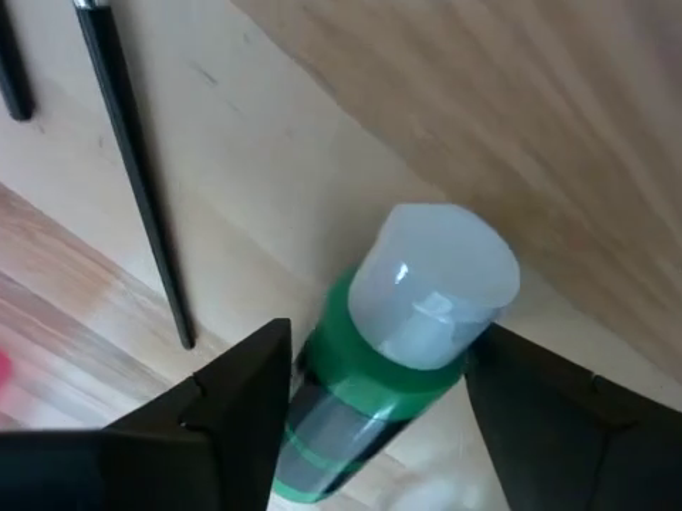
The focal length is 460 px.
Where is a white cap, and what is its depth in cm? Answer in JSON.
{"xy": [434, 286], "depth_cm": 7.9}
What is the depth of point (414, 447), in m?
0.171
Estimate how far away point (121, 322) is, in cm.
16.4
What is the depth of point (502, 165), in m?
0.092
